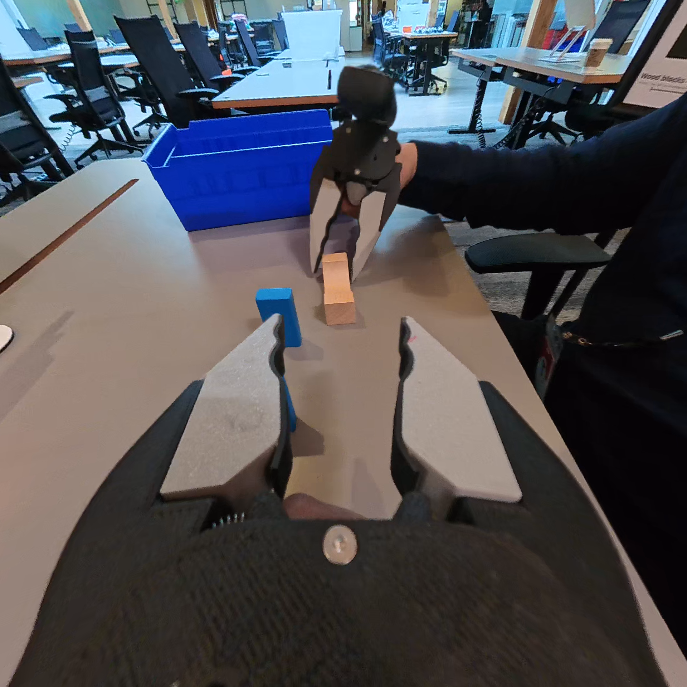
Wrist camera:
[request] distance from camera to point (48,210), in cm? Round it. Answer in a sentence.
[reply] It's 53 cm away.
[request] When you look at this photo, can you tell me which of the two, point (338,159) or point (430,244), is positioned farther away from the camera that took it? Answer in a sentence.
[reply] Point (430,244) lies farther out.
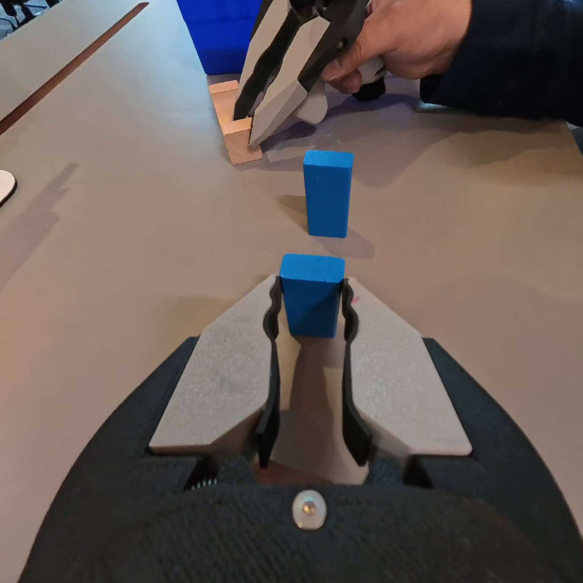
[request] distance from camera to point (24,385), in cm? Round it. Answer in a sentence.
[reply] It's 19 cm away.
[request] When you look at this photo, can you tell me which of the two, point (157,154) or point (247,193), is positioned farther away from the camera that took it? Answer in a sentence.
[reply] Point (157,154) lies farther out.
